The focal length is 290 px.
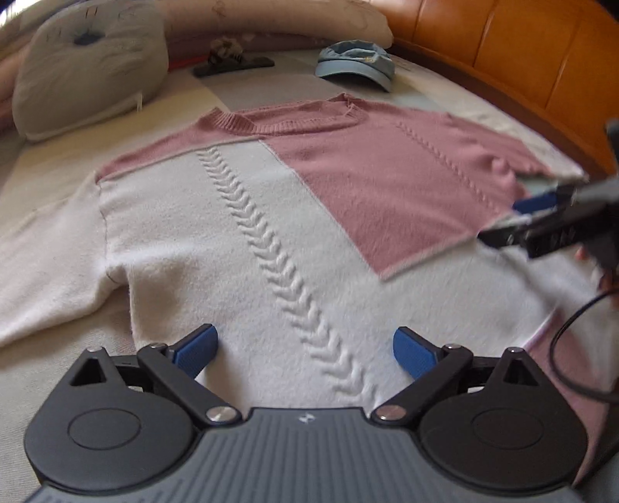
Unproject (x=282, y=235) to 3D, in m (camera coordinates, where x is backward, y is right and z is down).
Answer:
(-0.188, -0.016, -0.016)

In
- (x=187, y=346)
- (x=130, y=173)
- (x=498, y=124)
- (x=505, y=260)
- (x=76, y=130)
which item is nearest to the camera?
(x=187, y=346)

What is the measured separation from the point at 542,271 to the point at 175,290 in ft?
0.904

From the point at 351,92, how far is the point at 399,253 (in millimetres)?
332

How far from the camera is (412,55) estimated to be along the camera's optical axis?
0.742 m

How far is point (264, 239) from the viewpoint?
186mm

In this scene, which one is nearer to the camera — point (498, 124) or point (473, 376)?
point (473, 376)

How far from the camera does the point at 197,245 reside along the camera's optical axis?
0.179 meters

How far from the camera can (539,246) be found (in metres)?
0.148

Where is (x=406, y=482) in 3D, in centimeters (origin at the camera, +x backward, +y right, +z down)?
(-3.8, 1.8, 4.0)

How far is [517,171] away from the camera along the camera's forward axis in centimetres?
28.4

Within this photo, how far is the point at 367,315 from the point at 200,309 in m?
0.093

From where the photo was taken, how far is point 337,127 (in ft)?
0.958

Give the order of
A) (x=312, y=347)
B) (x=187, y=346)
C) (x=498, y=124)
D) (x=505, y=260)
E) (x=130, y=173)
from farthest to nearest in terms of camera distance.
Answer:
(x=498, y=124)
(x=130, y=173)
(x=505, y=260)
(x=312, y=347)
(x=187, y=346)

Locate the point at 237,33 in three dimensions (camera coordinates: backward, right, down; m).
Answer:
(-0.496, -0.159, -0.525)

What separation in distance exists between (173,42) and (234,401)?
670mm

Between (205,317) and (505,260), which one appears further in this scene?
(505,260)

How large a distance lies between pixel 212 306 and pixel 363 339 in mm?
84

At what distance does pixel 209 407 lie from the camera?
63 mm

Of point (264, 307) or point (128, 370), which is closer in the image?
point (128, 370)

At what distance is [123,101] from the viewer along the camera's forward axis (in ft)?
1.057

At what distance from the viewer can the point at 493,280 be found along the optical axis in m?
0.172

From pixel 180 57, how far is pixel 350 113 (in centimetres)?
44.8
